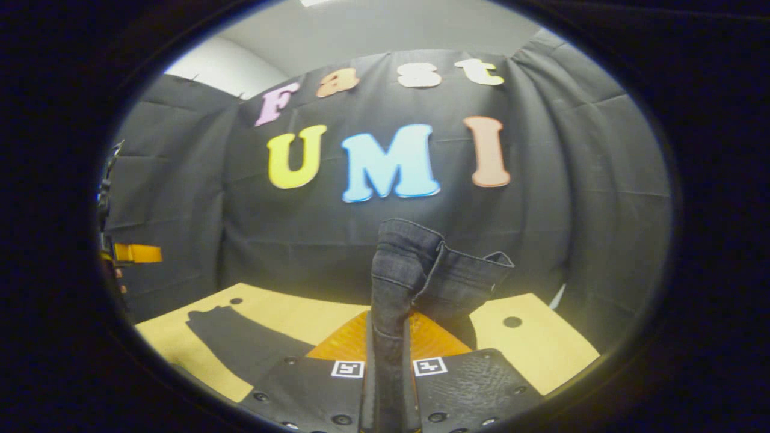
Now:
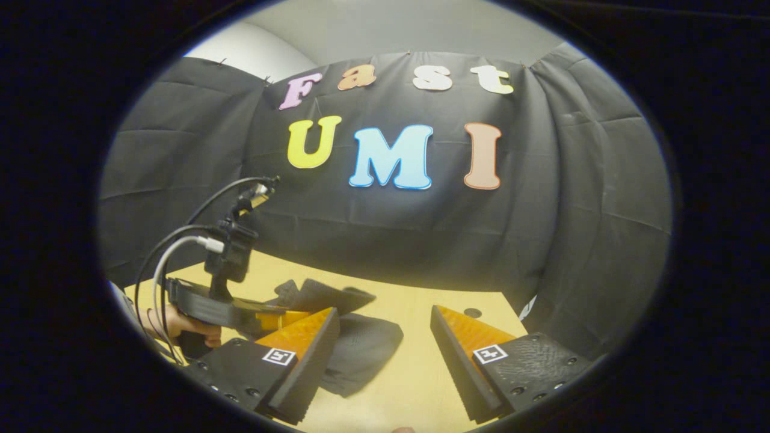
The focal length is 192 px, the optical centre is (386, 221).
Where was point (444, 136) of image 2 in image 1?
[444, 134]
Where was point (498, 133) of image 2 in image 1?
[498, 125]
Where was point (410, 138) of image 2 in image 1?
[407, 139]
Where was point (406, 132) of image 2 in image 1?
[401, 133]
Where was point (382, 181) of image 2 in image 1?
[383, 192]
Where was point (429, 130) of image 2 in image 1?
[428, 128]
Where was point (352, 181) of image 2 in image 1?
[348, 197]
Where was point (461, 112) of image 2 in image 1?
[455, 107]
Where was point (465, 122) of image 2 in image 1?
[463, 117]
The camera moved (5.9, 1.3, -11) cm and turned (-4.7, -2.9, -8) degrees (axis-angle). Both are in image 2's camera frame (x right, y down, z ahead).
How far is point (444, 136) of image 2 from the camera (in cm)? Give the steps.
Match in image 1: (444, 134)
Lens distortion: too large to triangulate
Depth by eye: about 71.5 cm
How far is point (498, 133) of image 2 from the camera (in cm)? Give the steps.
Match in image 1: (498, 125)
Lens distortion: too large to triangulate
Depth by eye: about 65.6 cm
